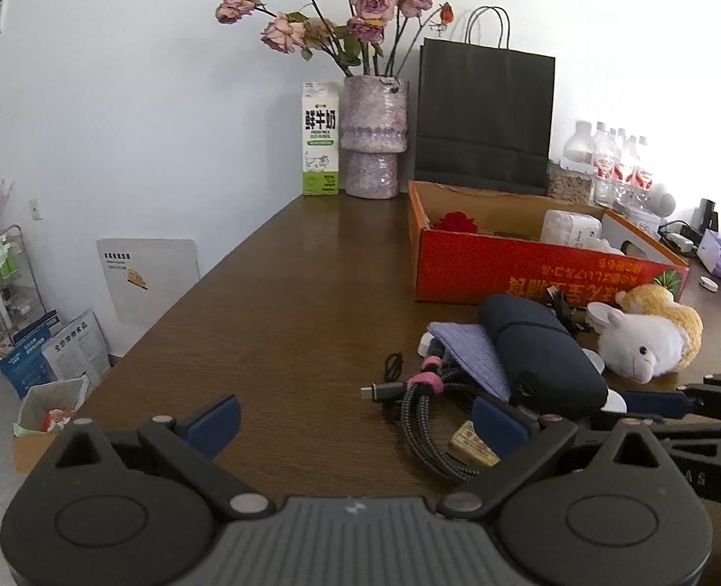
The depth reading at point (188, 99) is 74.3 cm.
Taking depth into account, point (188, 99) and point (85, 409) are 81.7 cm apart.
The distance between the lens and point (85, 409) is 19.9 cm.
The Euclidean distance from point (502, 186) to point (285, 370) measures 55.8 cm.
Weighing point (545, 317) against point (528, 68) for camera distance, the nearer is point (545, 317).
